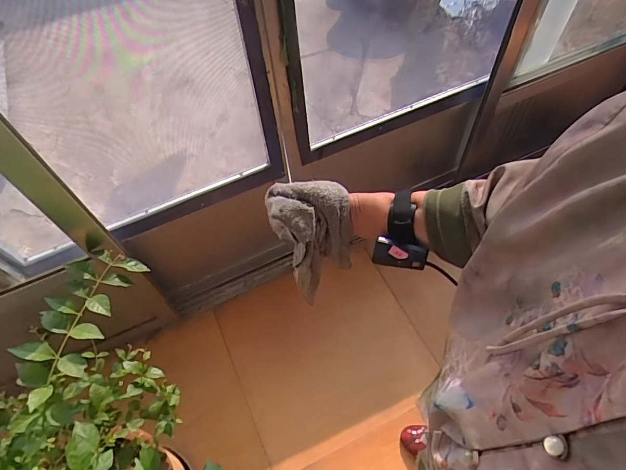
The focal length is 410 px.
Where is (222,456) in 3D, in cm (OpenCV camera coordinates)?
(-25.8, 63.1, 115.3)

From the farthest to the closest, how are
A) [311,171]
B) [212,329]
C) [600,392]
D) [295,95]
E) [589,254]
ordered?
[212,329]
[311,171]
[295,95]
[589,254]
[600,392]

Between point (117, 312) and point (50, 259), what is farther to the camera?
point (117, 312)

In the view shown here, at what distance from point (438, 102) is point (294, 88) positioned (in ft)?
1.599

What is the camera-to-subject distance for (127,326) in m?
1.268

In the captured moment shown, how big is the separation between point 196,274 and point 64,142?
1.313 meters

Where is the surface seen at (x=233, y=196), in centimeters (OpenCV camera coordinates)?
(-22.4, -10.8, 114.3)

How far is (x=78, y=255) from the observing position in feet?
3.302

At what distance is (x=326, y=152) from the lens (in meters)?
1.160

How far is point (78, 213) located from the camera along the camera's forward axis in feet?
2.883

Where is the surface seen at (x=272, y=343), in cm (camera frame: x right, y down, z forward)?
(-13.8, 36.8, 136.9)

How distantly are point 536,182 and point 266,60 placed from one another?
0.728 meters

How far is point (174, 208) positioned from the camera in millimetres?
1095

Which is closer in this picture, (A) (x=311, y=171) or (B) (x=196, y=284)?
(A) (x=311, y=171)

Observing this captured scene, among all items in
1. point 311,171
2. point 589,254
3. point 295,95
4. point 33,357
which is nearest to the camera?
point 589,254

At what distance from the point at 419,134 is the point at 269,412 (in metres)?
1.000

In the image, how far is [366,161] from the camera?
51.32 inches

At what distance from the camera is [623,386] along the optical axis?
0.641ft

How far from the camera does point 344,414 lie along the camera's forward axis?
1.265 metres

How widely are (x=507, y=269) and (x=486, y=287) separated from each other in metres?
0.034

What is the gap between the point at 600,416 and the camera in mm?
203

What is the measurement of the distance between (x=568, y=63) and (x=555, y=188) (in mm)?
1219
